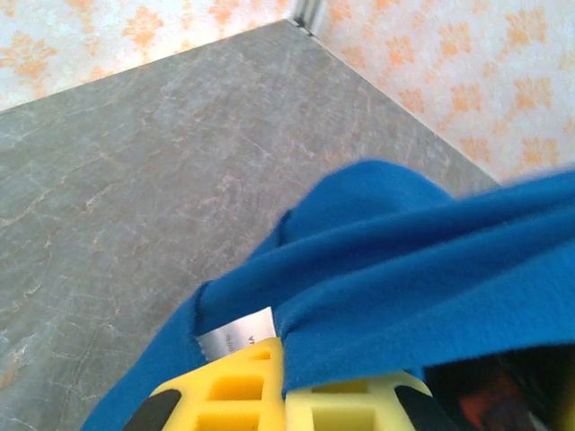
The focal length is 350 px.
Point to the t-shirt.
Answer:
(404, 269)

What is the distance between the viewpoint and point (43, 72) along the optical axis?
398mm

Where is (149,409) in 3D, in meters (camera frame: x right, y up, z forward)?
(-0.022, -0.032, 0.059)

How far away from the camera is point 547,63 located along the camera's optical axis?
494 mm

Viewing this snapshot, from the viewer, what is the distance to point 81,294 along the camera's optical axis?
29.8 cm

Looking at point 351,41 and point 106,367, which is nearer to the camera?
point 106,367

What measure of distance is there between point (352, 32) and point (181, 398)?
72.1cm

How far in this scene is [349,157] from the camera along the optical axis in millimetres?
480

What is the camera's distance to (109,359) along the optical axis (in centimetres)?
27.8

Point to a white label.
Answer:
[234, 332]

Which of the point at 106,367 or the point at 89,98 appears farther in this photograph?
the point at 89,98

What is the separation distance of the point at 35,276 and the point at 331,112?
41.6cm

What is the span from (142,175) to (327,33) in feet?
1.663

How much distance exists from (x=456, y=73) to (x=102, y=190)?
559mm

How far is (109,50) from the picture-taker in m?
0.440

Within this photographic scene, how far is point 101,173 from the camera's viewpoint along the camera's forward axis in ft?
1.198

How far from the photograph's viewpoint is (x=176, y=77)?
0.475 meters

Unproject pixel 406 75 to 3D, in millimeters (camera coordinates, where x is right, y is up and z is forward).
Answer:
(222, 254, 634)

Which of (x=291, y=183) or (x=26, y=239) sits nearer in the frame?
(x=26, y=239)
